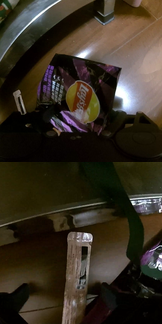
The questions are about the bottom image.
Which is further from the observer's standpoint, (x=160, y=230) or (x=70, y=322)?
(x=160, y=230)

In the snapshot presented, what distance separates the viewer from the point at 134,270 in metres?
0.162

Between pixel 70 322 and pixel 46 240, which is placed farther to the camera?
pixel 46 240

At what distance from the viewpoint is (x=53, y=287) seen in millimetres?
159

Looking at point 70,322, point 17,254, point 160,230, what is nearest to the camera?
point 70,322

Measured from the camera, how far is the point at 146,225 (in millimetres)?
191

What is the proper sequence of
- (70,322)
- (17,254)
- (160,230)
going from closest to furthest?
1. (70,322)
2. (17,254)
3. (160,230)

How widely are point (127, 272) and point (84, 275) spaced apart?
0.183ft

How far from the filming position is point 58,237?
17.0 centimetres

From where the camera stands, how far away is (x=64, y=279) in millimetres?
162

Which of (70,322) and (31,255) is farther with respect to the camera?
(31,255)

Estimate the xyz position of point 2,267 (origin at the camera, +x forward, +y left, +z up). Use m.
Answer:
(0.156, 0.095, -0.030)

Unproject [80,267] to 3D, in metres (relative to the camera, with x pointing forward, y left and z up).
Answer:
(0.148, 0.000, -0.026)

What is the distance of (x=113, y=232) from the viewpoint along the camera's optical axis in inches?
7.13

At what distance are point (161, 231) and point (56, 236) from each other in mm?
153

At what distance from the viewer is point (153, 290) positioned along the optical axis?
139mm

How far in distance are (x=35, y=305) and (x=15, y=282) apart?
3.7 cm

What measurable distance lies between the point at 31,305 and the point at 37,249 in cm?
6.9

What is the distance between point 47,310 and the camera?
0.153 m

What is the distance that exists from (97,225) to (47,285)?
95 millimetres

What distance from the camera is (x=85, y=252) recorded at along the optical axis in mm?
151

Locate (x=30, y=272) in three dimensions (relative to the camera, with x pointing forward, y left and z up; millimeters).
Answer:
(159, 60, -34)

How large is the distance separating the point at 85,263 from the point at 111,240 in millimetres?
51
